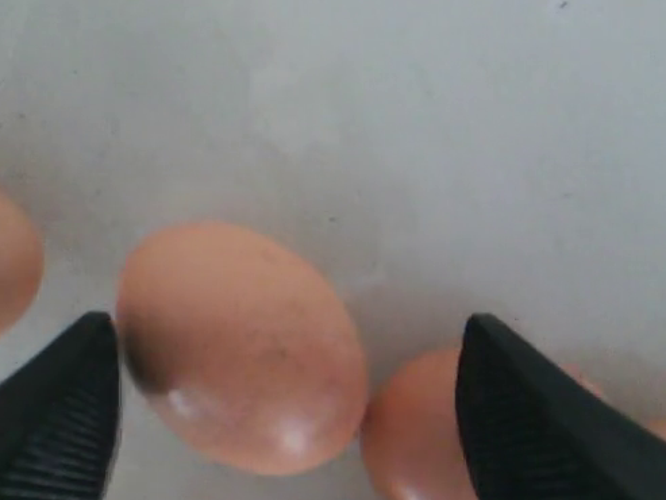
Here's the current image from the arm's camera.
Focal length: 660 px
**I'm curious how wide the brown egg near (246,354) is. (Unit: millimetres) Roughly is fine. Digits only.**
38

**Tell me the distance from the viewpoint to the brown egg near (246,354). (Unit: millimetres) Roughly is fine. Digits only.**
113

